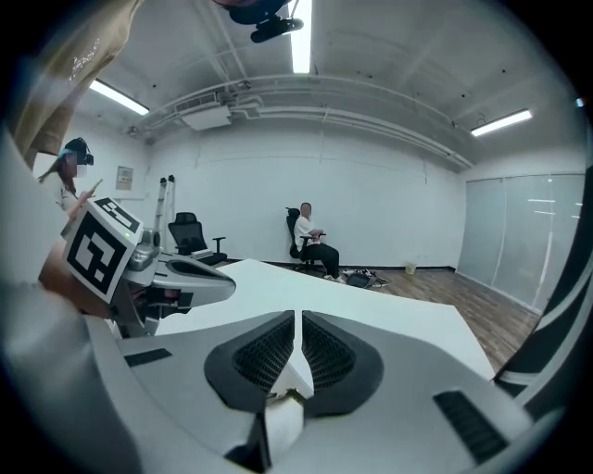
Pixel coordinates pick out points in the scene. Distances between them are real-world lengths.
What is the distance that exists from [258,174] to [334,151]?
4.751 feet

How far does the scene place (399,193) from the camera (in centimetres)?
237.9

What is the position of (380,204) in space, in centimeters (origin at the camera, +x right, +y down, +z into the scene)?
(161.0, -69.6, 243.1)

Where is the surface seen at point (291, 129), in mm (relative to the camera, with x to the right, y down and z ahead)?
(-108, -2076, 2210)

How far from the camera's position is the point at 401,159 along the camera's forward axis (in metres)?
2.26

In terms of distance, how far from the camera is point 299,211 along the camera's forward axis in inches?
95.12

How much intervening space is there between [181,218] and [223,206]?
3.012 ft

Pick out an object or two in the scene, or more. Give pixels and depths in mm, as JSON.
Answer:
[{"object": "seated person", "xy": [308, 240], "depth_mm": 2143}]

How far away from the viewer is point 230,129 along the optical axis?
2.19 metres

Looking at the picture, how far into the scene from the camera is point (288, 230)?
2.55 m

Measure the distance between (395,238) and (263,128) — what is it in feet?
11.15

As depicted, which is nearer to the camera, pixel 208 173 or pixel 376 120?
pixel 376 120

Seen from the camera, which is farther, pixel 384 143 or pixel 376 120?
pixel 384 143

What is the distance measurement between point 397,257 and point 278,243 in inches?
99.76

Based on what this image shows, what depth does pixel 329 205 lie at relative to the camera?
2.46m

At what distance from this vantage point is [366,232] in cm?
253.6

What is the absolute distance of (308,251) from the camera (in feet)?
7.05
